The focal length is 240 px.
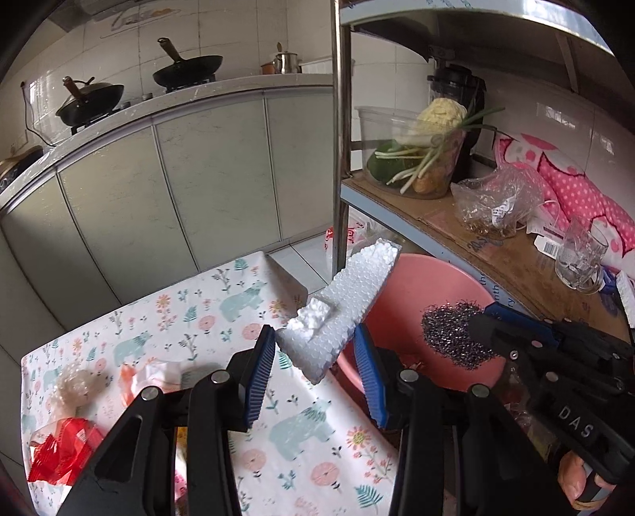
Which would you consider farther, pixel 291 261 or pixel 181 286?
pixel 291 261

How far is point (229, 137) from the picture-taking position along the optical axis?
2.360ft

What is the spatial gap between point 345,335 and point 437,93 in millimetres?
602

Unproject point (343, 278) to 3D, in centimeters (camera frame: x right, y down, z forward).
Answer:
(1.6, 0.5, 14.2)

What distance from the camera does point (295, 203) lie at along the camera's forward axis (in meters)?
1.033

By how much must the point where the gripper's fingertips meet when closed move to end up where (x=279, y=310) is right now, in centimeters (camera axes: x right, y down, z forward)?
(-4.1, 1.0, 14.2)

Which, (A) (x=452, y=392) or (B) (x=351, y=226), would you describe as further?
(B) (x=351, y=226)

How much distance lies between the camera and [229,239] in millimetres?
960

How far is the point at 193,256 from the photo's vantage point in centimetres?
90.4

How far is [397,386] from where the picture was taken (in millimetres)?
76

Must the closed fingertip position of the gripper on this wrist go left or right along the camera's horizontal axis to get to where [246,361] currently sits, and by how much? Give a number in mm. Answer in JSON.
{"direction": "left", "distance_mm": 27}

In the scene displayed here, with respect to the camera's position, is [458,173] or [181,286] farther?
[458,173]

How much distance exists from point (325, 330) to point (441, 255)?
0.986 feet

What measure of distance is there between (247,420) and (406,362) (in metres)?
0.399

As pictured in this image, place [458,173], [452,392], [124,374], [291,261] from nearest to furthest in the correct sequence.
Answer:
[452,392]
[124,374]
[458,173]
[291,261]

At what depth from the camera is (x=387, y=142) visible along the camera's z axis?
383 millimetres

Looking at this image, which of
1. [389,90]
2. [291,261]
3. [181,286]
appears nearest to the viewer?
[181,286]

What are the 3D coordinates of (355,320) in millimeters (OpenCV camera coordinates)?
(21, 26, 124)

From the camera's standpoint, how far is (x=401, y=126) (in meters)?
0.345

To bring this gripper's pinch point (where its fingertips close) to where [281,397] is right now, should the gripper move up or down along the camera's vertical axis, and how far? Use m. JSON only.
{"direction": "down", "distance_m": 0.083}

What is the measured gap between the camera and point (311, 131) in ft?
2.837

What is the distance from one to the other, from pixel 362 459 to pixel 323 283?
852 mm

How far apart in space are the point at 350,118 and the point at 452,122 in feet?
0.665

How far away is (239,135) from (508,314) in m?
0.883

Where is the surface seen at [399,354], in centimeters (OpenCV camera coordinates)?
(15.7, 15.6, 41.6)

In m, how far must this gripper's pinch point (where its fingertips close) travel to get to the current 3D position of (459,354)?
0.102

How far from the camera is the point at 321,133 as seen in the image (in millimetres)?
889
